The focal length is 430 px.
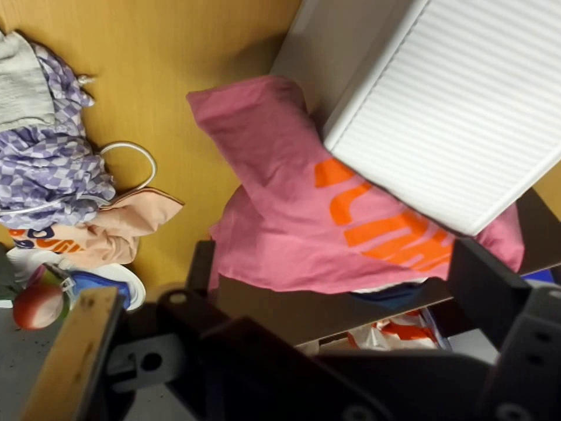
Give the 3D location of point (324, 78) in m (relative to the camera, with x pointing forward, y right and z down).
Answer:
(0.372, 0.038, -0.114)

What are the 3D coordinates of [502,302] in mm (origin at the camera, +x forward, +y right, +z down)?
(132, 66, 28)

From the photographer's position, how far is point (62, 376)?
83 mm

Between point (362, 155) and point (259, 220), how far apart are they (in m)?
0.10

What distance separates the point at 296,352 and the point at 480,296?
0.08m

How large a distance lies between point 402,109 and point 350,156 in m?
0.05

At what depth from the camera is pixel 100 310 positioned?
10.3cm

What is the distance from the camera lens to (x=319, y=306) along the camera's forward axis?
1.849 feet

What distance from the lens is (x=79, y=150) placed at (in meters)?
0.56

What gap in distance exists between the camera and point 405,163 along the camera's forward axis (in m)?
0.33

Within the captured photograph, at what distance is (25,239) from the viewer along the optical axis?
60.1 centimetres

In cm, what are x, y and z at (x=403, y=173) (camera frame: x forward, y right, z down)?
(33.6, 9.4, -2.9)

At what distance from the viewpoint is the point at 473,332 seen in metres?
0.68

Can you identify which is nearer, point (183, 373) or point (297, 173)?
point (183, 373)

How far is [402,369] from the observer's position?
0.09m

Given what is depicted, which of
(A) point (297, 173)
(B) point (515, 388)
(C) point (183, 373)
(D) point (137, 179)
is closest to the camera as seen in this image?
(B) point (515, 388)

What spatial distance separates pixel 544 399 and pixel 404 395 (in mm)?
23

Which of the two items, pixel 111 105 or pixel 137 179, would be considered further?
pixel 137 179

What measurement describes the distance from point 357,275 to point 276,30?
1.062 ft

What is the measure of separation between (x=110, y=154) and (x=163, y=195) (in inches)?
4.16

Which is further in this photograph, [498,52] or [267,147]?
[267,147]

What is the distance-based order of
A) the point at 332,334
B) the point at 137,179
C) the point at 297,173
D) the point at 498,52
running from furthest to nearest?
the point at 137,179, the point at 332,334, the point at 297,173, the point at 498,52

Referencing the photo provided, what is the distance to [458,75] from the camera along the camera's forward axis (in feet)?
0.93
